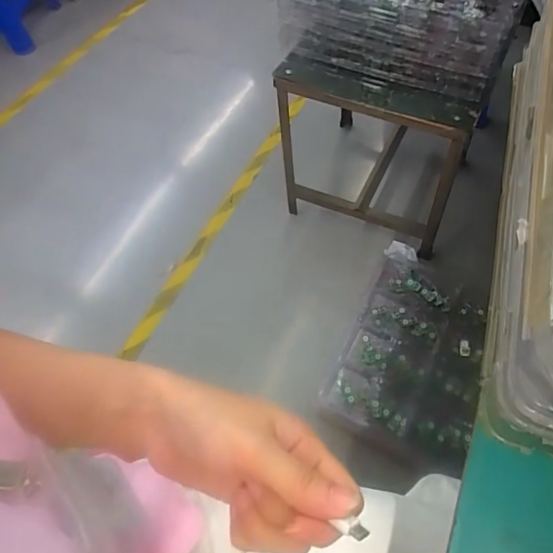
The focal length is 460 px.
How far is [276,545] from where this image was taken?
0.834 feet

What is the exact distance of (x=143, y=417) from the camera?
28.3 cm

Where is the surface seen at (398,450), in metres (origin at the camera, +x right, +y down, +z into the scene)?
(0.239, 0.333, 0.903)

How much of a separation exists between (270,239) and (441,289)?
0.48 metres

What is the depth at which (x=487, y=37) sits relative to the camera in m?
0.70

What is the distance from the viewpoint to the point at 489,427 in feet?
0.96

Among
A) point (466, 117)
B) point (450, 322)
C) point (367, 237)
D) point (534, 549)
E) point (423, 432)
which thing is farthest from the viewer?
point (367, 237)

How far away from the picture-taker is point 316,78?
91.5cm

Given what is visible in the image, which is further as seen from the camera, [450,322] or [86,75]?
[86,75]

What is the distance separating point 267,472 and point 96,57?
195.6 centimetres

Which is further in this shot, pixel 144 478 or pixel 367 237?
pixel 367 237

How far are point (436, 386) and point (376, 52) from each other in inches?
26.63

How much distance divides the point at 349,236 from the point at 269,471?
39.39 inches

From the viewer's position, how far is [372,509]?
17.02 inches

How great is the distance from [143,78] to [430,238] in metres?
1.37

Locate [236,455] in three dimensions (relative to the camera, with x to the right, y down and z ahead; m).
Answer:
(-0.018, 0.090, 0.248)

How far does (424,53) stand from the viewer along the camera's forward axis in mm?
780

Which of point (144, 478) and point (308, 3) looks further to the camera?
point (308, 3)

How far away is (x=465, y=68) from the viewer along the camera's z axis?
756 mm

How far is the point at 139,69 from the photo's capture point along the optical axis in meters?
1.85

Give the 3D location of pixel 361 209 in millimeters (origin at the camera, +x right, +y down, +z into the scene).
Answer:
(220, -173, 1161)

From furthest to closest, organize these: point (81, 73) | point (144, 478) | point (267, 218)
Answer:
point (81, 73) → point (267, 218) → point (144, 478)

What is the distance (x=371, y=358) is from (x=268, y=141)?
2.560 ft
